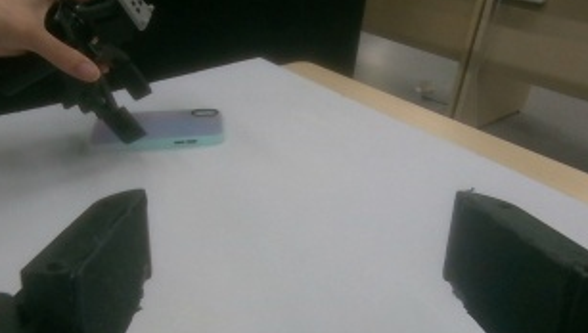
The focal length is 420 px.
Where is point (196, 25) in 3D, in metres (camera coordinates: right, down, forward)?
(-0.292, -0.418, 1.235)

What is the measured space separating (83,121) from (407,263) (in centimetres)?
39.4

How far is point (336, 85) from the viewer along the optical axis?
2.140 feet

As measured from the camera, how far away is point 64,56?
0.338 m

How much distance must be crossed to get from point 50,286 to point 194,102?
493 mm

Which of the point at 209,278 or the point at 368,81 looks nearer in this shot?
the point at 209,278

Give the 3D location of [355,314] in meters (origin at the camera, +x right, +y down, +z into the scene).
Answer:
(0.039, 0.096, 0.267)

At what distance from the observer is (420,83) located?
7.947 feet

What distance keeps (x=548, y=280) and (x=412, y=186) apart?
330mm

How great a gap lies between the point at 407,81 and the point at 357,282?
231.3cm

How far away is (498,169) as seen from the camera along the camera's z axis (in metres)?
0.428

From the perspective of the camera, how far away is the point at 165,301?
0.267 meters

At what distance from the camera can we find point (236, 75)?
2.022 ft

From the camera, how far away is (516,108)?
2158mm

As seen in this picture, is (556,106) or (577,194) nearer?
(577,194)

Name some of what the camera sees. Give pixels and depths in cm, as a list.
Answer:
- phone (180, 129): 46.2 cm

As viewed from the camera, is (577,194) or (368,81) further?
(368,81)

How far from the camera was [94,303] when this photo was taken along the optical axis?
6.8 cm
